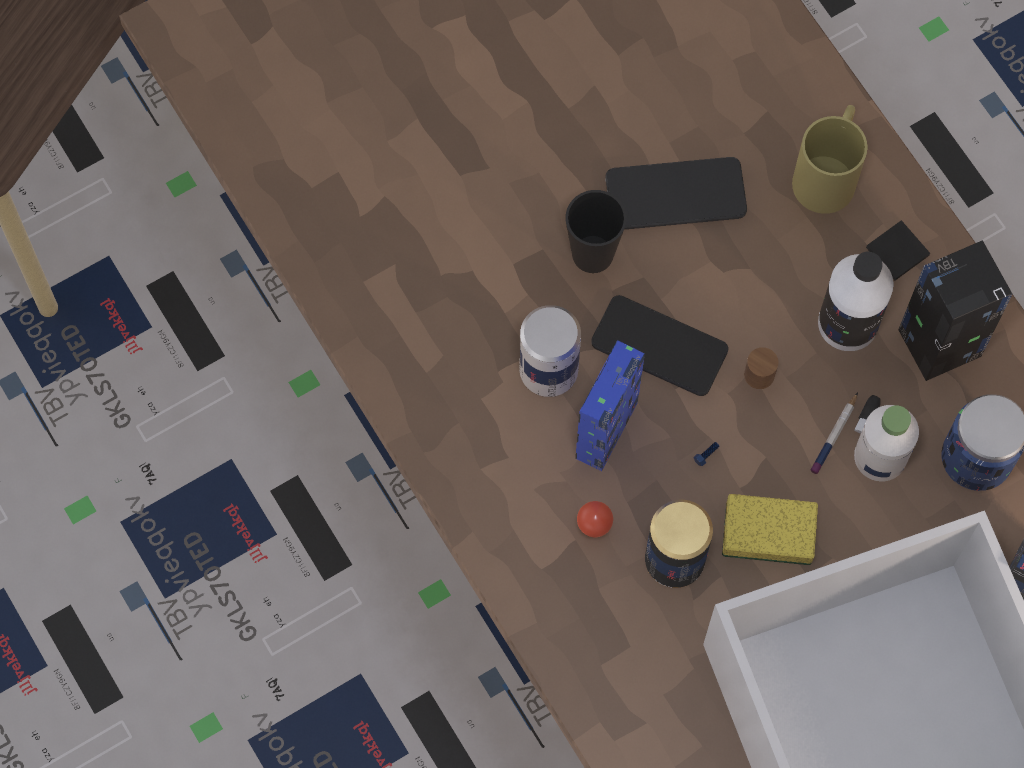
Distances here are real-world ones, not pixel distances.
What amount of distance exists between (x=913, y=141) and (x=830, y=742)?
4.458ft

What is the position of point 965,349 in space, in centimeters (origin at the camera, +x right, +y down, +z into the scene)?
(50.1, -3.8, 295.2)

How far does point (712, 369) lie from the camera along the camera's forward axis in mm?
2998

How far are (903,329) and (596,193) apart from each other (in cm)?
37.9

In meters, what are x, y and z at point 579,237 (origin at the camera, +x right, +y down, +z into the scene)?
(0.077, -0.167, 3.045)

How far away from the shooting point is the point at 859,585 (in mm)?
2852

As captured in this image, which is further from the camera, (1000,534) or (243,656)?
(243,656)

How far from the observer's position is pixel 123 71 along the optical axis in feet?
13.131

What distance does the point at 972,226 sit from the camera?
392.5cm

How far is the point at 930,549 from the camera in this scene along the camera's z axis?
2.810 metres

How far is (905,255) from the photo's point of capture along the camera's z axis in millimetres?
3045

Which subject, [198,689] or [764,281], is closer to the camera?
[764,281]

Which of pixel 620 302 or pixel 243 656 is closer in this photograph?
pixel 620 302

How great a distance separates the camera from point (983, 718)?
2872 mm

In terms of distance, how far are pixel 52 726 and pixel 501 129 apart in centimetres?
113.6

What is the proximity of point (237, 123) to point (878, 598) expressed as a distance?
36.10 inches

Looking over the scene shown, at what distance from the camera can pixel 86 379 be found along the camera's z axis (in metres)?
3.839
